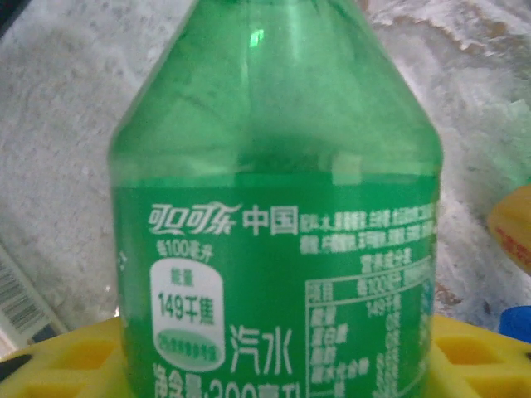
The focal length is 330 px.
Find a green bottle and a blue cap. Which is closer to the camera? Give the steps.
Green bottle: pixel (275, 157), depth ≈ 4.9 cm
Blue cap: pixel (515, 321), depth ≈ 9.5 cm
Depths: 4.9 < 9.5
Closer: green bottle
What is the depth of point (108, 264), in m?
0.10
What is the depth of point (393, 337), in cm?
5.3
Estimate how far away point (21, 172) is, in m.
0.09
